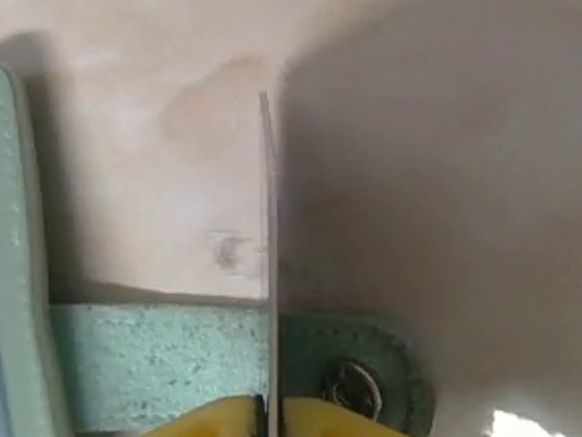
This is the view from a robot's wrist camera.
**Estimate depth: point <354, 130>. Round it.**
11 cm

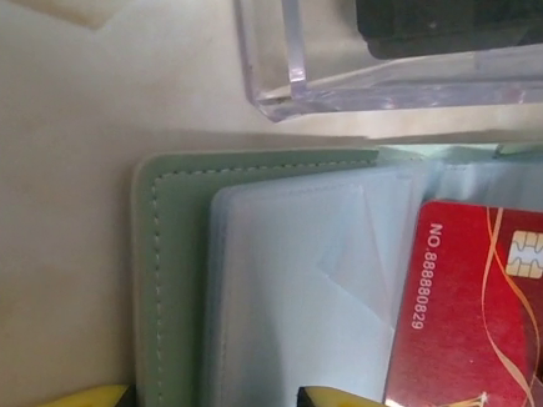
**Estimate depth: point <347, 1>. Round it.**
10 cm

